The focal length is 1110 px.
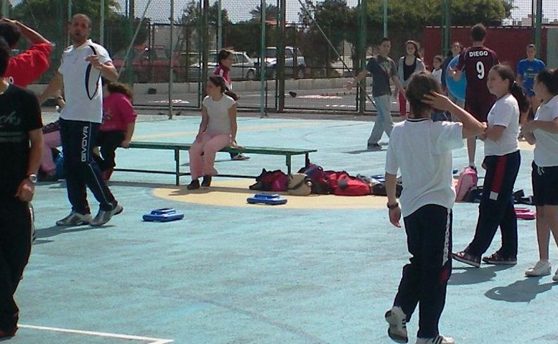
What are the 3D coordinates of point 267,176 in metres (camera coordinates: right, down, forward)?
(-0.14, 0.05, 13.81)

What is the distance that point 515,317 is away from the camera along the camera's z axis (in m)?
7.30

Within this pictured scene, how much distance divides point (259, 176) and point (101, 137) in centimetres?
221

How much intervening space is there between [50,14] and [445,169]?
22.3m

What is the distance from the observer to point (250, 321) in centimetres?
717

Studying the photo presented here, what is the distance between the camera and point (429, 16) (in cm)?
3393

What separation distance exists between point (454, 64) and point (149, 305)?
8.48 m

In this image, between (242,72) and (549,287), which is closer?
(549,287)

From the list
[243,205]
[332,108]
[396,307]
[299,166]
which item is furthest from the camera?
[332,108]

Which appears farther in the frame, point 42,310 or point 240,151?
point 240,151

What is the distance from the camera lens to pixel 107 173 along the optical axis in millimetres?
14036

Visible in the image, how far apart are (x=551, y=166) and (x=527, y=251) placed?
1.34 m

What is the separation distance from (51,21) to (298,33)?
6.50 metres

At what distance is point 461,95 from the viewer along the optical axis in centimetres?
1632

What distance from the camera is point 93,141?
1090 centimetres

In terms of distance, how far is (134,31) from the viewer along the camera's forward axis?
93.1ft

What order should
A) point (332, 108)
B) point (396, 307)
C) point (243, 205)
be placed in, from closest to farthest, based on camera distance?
point (396, 307), point (243, 205), point (332, 108)

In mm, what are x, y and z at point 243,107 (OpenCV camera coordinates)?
(-970, -1782, 30653)

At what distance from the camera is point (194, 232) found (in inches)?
425

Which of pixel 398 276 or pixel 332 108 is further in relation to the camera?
pixel 332 108

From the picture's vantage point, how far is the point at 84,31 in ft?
35.4

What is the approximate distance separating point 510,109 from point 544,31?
20.1 meters

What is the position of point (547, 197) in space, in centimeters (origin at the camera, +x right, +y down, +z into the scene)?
(209, 20, 861)
